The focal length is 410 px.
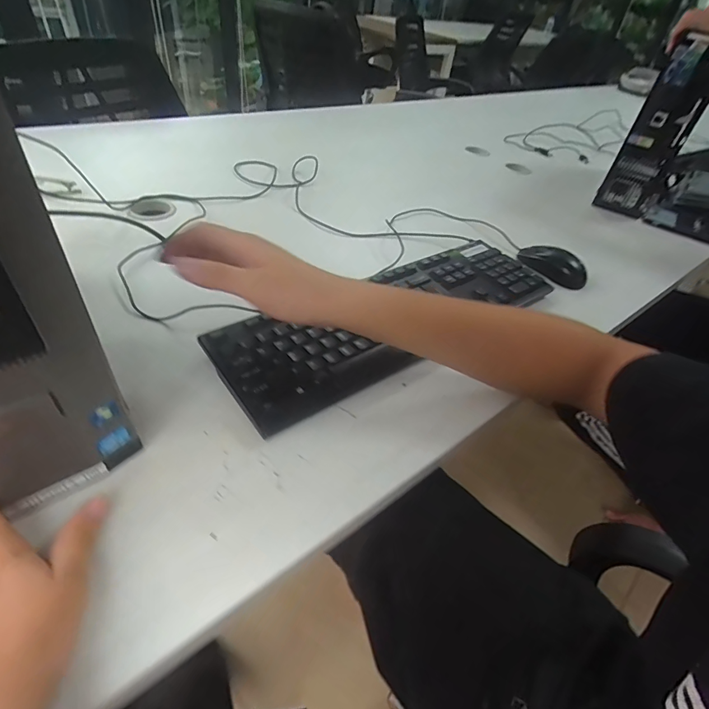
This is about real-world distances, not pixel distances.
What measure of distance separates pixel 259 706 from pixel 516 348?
87.7cm

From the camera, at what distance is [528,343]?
0.356 metres

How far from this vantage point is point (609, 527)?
53.9 cm

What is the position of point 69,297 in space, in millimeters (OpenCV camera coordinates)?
(-159, -32, 231)

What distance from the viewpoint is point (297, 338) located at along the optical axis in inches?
16.38

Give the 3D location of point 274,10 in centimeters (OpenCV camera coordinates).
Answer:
(-27.2, -116.5, 140.0)

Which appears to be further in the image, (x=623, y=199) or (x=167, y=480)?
(x=623, y=199)

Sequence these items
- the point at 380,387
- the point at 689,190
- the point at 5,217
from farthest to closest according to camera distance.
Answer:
the point at 689,190, the point at 380,387, the point at 5,217

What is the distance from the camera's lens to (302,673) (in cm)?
84.8

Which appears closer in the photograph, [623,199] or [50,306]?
[50,306]

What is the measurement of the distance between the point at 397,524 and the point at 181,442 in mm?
283

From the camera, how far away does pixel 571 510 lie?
1222mm

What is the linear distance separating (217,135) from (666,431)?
38.34 inches

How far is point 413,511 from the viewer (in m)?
0.512

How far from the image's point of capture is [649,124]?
78.4 cm

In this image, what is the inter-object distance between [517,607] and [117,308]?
0.550 m

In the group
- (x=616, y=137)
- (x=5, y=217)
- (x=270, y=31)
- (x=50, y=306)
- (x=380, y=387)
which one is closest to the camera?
(x=5, y=217)

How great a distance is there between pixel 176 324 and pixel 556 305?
500 mm

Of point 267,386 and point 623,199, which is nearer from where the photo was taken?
point 267,386

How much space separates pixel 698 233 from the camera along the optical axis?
84.3 centimetres

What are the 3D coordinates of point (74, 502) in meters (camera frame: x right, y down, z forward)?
(-0.200, 0.106, 0.295)

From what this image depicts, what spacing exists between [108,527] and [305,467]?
0.144m

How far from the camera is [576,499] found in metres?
1.246
